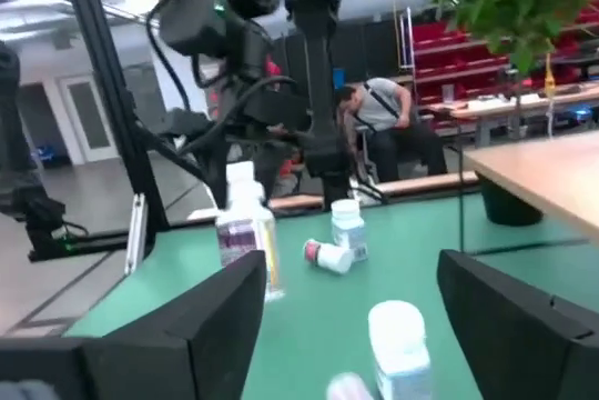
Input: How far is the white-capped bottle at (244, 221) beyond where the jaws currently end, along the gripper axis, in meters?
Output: Around 0.232m forward.
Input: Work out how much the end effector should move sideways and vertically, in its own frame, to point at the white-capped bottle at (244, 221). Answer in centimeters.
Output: The gripper should go 8.3cm left and 8.9cm down.
